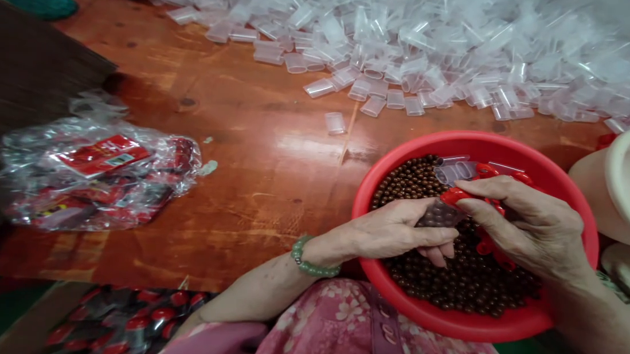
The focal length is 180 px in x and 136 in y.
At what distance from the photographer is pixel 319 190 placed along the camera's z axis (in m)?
0.348

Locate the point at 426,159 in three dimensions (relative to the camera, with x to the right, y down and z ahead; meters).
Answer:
(0.182, -0.037, 0.270)

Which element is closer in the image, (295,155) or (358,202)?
(358,202)

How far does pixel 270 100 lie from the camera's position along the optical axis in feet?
1.293

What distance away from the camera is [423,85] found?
33.4 cm

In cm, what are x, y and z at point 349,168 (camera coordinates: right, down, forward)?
(6.4, -2.2, 34.5)

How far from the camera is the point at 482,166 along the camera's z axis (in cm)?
22.2

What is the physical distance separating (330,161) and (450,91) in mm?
323

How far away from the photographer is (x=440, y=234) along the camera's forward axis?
0.147 m

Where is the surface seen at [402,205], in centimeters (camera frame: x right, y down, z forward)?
(7.9, 3.6, 15.9)

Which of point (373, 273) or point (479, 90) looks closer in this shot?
point (373, 273)

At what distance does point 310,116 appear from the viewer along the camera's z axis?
14.93 inches

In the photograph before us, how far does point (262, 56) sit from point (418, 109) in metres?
0.348

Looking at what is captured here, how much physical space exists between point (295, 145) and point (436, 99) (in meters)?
0.319

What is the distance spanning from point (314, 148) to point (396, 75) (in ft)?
0.886

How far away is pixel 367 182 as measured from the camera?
0.731 ft

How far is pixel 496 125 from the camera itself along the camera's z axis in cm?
30.8

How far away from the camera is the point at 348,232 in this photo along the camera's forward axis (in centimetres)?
16.5

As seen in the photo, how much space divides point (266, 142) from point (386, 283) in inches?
13.50
